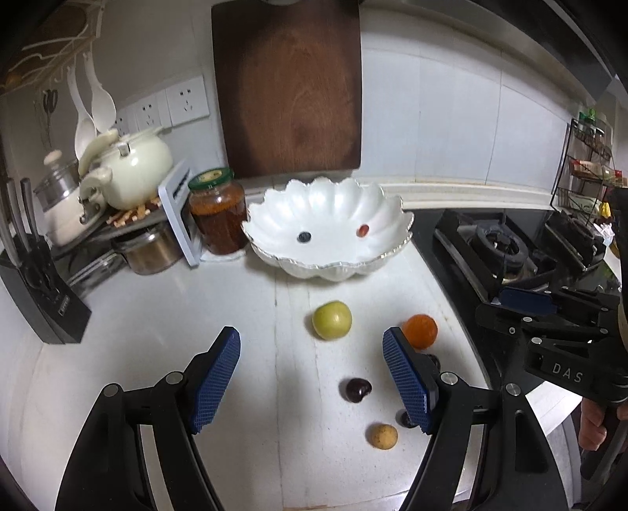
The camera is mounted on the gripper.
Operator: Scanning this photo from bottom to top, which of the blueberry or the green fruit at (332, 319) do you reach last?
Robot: the blueberry
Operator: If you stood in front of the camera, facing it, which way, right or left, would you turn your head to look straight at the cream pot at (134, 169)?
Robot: right
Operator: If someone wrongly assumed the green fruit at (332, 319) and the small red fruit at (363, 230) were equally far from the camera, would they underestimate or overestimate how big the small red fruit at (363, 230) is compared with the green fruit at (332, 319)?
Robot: underestimate
